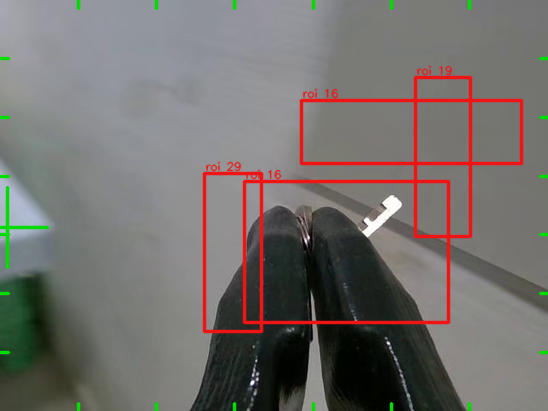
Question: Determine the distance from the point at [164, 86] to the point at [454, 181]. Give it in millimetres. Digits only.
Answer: 281

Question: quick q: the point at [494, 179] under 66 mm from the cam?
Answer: No

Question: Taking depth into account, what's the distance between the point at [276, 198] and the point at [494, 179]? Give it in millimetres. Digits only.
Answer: 142

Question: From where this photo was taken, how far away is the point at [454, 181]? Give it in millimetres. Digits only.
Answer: 167

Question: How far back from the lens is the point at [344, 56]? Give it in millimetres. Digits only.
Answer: 199

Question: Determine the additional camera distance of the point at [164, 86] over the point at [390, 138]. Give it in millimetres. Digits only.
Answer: 154

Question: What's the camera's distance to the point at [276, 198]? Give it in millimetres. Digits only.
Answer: 258

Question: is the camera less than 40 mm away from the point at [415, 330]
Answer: No

